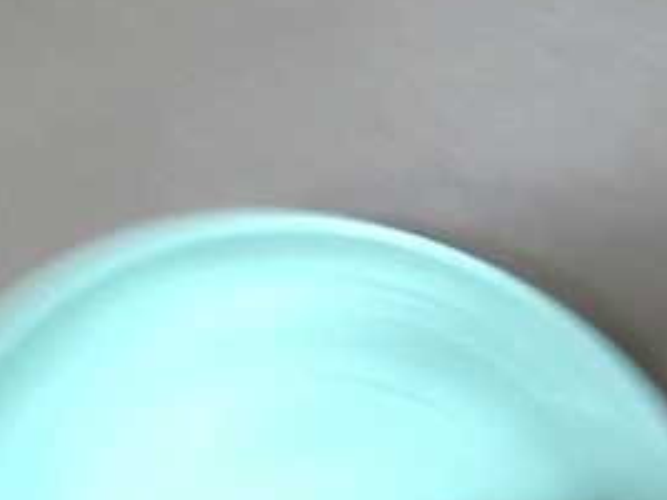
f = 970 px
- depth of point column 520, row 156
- 8.5 in.
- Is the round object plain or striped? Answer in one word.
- Plain
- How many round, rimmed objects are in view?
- There is one round, rimmed object in view.
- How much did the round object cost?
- The photo can't tell me how much it cost.
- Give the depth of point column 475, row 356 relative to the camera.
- 8.3 in.
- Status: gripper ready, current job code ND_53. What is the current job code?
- The current job code is ND_53.
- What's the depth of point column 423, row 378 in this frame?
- 8.6 in.
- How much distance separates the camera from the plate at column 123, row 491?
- 9.2 in.
